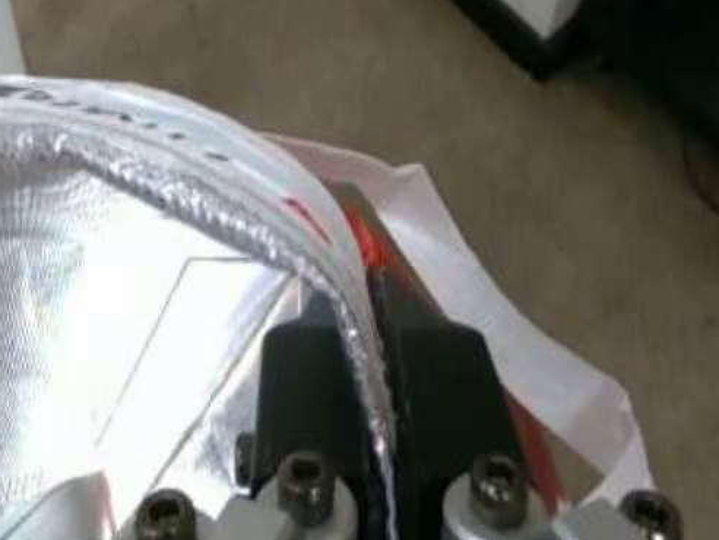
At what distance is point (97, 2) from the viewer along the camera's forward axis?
3.455 feet

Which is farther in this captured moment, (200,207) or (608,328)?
(608,328)

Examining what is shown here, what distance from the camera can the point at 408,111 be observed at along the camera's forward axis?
99.9 cm

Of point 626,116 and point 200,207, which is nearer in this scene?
point 200,207

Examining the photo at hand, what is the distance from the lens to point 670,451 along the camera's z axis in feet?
2.630

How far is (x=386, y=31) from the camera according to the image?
3.504ft

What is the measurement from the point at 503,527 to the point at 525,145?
93.1cm

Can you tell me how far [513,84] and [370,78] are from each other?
0.671 ft

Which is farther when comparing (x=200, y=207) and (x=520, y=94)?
(x=520, y=94)

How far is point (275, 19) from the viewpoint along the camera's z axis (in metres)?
1.062

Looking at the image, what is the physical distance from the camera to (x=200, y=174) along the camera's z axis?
131 mm

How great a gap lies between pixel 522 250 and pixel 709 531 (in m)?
0.309

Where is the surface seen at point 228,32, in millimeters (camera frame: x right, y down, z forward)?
(-197, -263, 1042)

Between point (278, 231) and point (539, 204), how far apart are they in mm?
856

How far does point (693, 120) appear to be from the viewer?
0.956m

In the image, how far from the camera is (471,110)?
101.0 centimetres

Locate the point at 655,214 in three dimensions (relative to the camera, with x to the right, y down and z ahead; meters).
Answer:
(0.380, -0.053, 0.954)

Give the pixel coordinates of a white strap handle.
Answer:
(532, 365)
